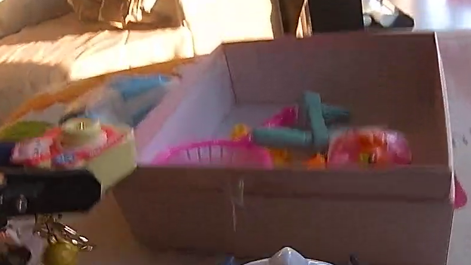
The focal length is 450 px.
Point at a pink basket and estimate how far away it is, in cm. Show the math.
Location: (208, 152)
Edges: (164, 151), (270, 155)
Size in the image = √((270 − 164)² + (155 − 151)²) = 106 px
Real size ≈ 7.7 cm
Depth = focal length × real size ÷ size in the image = 450 × 7.7 ÷ 106 = 32.7 cm
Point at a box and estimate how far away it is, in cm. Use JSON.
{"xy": [390, 217], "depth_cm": 21.8}
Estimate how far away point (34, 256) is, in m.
0.294
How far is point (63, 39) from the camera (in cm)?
110.3
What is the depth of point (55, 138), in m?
0.176
